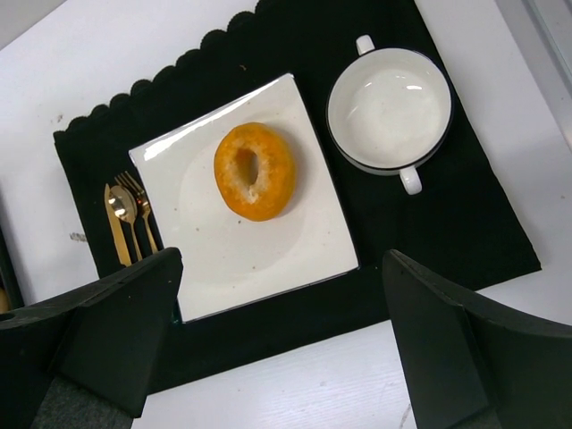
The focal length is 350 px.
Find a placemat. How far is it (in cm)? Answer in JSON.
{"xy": [459, 228], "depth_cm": 32.3}
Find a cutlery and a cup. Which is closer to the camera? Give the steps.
Cutlery: pixel (120, 241), depth ≈ 43.8 cm
Cup: pixel (390, 103), depth ≈ 33.2 cm
Depths: 33.2 < 43.8
Answer: cup
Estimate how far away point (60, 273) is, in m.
0.477
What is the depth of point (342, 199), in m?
0.356
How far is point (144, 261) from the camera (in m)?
0.125
